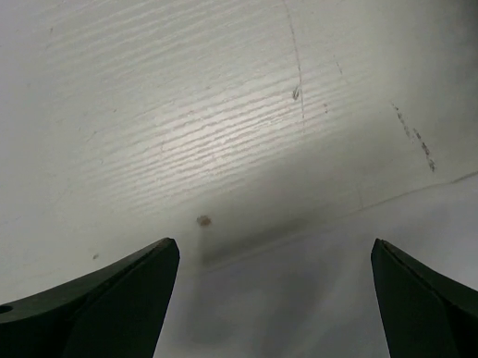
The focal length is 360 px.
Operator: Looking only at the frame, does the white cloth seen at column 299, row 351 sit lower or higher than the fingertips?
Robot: lower
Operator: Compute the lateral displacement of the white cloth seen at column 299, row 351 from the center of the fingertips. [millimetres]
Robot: 11 mm right
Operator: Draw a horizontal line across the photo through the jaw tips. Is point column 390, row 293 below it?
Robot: yes
